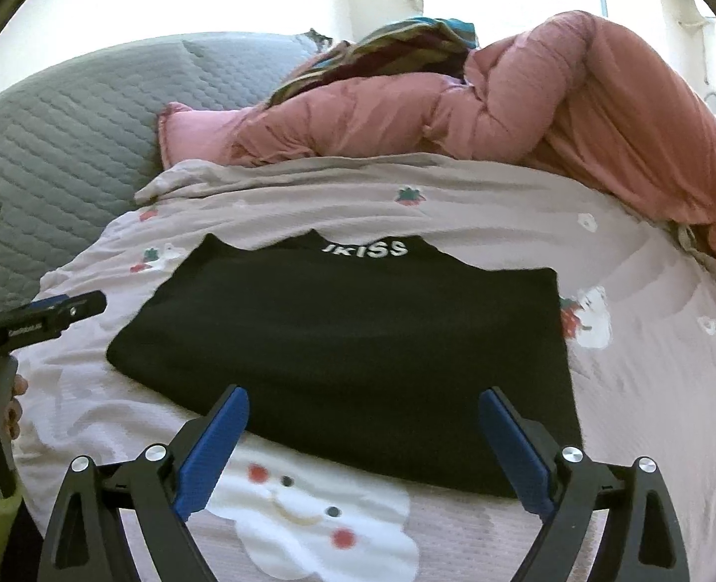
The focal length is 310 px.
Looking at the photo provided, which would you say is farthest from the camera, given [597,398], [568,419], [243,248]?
[243,248]

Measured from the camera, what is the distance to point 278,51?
3.657 ft

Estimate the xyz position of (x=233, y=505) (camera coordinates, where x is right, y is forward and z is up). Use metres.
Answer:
(-0.075, 0.138, -0.126)

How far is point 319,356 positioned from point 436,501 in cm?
12.7

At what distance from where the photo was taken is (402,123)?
0.502 meters

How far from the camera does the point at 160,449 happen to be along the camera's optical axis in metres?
0.065

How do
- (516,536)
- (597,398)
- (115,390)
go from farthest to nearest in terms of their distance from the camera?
(115,390), (597,398), (516,536)

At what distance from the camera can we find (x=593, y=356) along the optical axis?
0.203 metres

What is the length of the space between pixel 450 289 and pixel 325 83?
0.572m

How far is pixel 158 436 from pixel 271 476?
0.099m

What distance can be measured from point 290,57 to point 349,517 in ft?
5.652

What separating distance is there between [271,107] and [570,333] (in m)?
0.732

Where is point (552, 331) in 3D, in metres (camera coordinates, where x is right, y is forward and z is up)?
(0.159, 0.212, -0.031)

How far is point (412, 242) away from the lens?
34.4 cm

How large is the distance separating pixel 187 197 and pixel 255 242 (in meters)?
0.360

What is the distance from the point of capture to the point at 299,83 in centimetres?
58.6

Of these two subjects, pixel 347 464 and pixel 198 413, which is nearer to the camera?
pixel 347 464

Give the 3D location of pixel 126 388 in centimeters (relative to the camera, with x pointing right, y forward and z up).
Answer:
(-21.8, 21.4, -8.7)

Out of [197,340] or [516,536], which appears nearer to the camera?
[516,536]

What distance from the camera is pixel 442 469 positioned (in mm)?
143

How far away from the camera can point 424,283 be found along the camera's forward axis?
287 millimetres

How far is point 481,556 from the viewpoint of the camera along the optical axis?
4.05 inches
